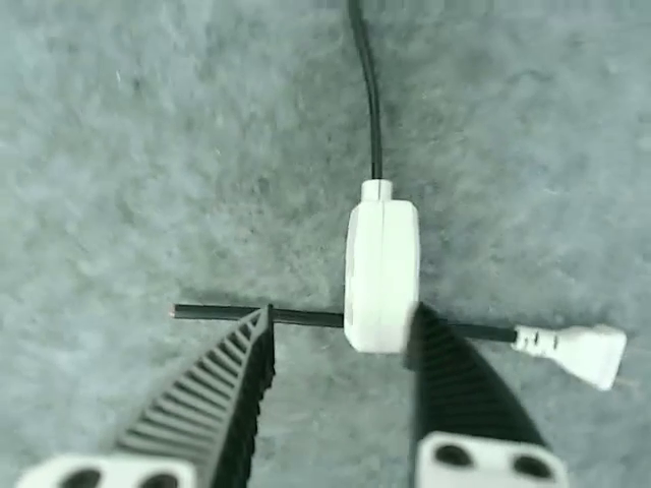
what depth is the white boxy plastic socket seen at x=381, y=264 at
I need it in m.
0.142 m
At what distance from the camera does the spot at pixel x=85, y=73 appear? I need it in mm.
159 mm
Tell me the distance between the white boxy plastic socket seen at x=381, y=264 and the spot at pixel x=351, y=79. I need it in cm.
6.9 cm
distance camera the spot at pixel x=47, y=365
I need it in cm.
17.4 cm
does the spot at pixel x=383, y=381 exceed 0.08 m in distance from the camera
yep
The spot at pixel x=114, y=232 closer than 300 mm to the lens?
yep
